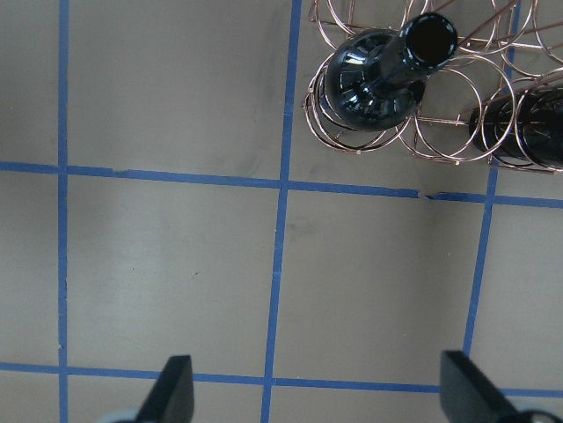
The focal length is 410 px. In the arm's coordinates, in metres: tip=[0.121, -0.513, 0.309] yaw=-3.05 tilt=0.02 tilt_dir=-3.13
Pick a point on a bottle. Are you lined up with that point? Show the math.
Bottle: at (378, 72)
Spot straight below the gripper: (289, 237)
Offset right in the image ~ 0.050 m
Offset up in the image ~ 0.134 m
Image right, in the arm's axes = (cos(yaw), sin(yaw)) = (cos(-3.05), sin(-3.05)) = (-0.996, -0.091)
Image up, in the arm's axes = (-sin(yaw), cos(yaw)) = (0.091, -0.996)
Move = offset right * image right + offset up * image up = 0.050 * (-0.996, -0.091) + 0.134 * (0.091, -0.996) = (-0.038, -0.138) m
Target = tip + move = (0.121, -0.513) + (-0.038, -0.138) = (0.083, -0.651) m
Distance to move = sqrt((-0.038)**2 + (-0.138)**2) = 0.143 m
Lined up (within 0.02 m)? 0.143 >= 0.02, so no
